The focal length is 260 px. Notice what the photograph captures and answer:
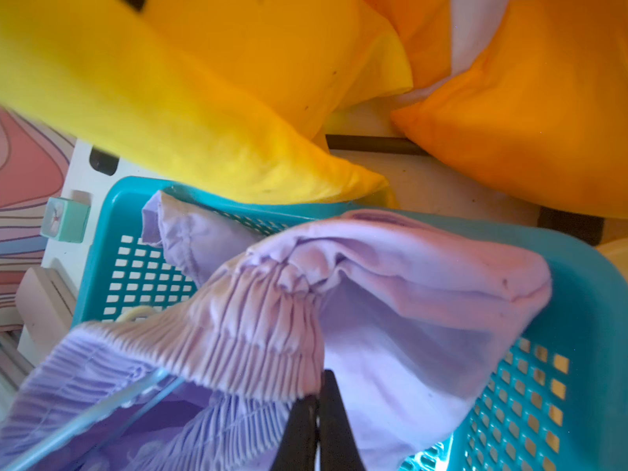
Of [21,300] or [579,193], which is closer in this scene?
[579,193]

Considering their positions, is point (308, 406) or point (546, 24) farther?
point (546, 24)

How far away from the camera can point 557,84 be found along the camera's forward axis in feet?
0.44

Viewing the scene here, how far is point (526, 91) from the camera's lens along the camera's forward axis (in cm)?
15.1

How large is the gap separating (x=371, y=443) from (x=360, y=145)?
0.740ft

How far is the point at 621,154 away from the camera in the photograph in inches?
4.35

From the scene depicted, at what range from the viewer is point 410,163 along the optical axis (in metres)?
0.23

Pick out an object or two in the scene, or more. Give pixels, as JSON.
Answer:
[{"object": "lilac waistband", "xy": [242, 326]}]

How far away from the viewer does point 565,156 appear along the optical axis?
0.13 meters

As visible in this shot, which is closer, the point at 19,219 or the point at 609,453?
the point at 609,453

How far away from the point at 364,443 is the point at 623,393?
108 millimetres

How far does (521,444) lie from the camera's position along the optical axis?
132 millimetres

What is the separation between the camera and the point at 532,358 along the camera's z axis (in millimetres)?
132

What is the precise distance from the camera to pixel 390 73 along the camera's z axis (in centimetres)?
21.9

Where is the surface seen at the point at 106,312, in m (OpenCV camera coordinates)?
(-0.201, 0.069, 0.261)

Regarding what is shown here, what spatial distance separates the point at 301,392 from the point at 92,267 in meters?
0.25

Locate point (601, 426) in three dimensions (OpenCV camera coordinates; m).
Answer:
(0.108, 0.067, 0.096)

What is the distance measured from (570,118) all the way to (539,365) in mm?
116
